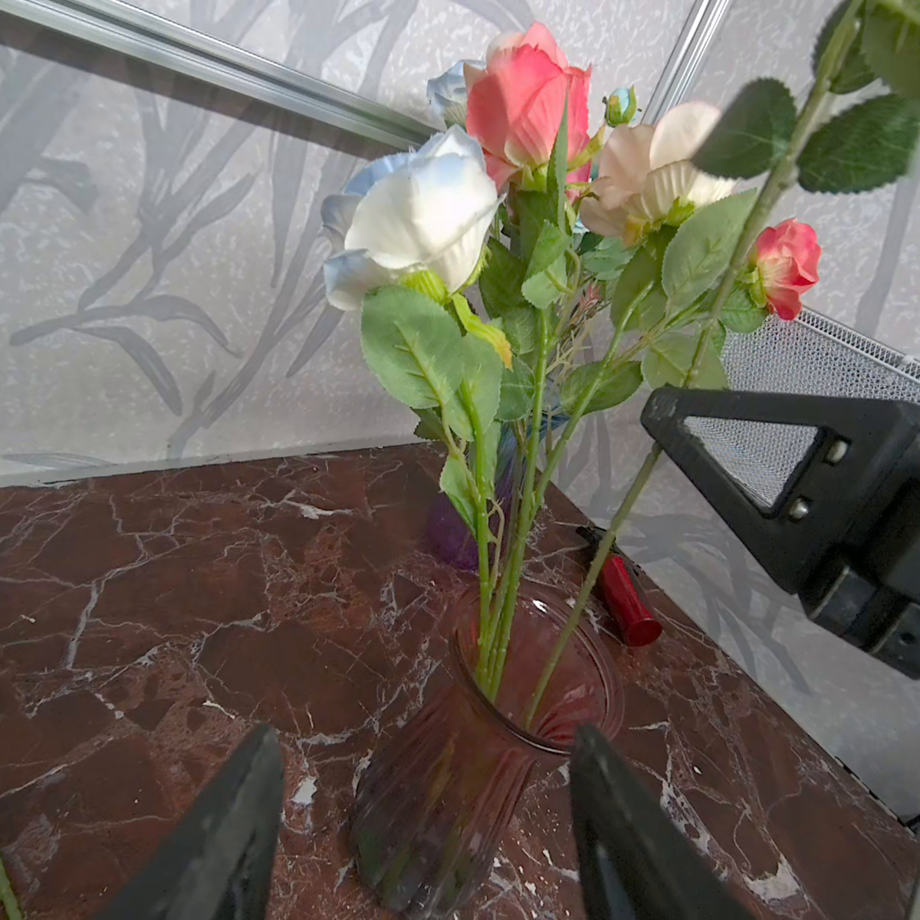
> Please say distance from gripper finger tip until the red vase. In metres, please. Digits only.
0.238
